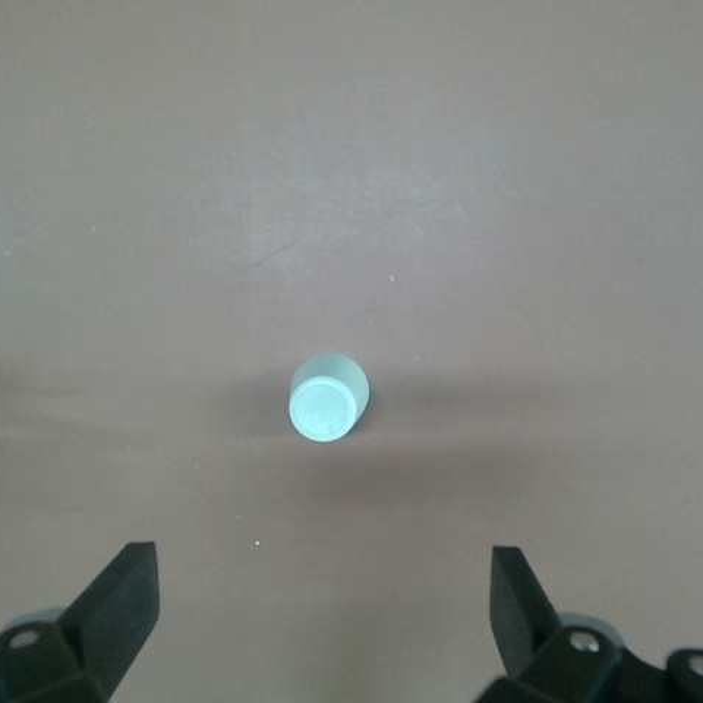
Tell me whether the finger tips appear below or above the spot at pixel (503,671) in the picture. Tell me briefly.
In the picture, the finger tips are above the spot at pixel (503,671).

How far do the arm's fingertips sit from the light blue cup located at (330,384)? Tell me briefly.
30.8 centimetres.

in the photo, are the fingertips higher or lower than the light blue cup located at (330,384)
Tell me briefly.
In the photo, the fingertips appear lower than the light blue cup located at (330,384).

